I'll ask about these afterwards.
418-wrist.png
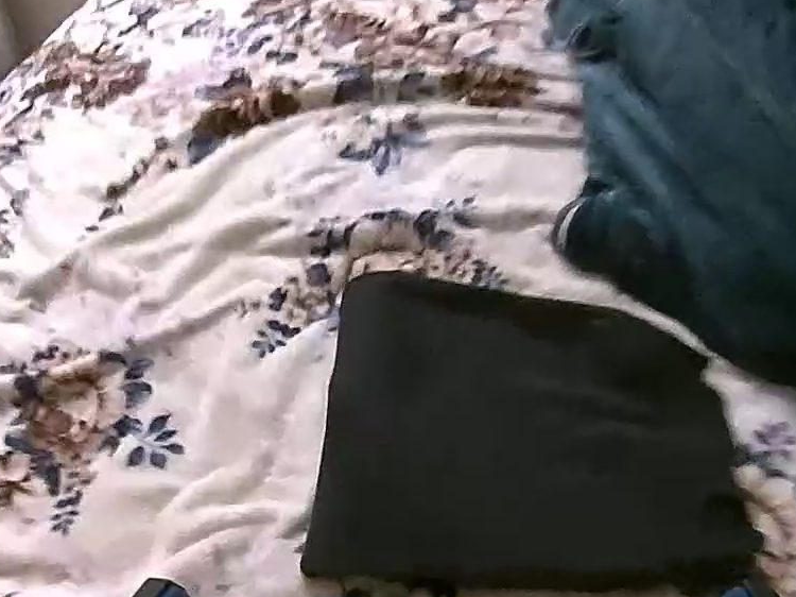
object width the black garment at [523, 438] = 0.293 metres
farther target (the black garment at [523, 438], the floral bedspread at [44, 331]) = the floral bedspread
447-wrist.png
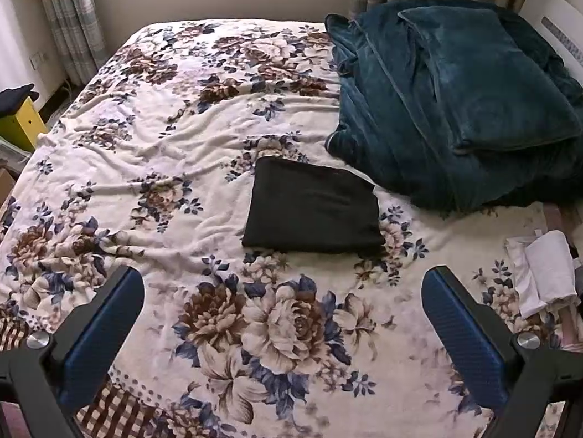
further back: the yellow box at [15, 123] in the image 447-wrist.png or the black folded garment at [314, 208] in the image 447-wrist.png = the yellow box
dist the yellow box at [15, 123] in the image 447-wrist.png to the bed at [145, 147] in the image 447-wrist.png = 1.057 metres
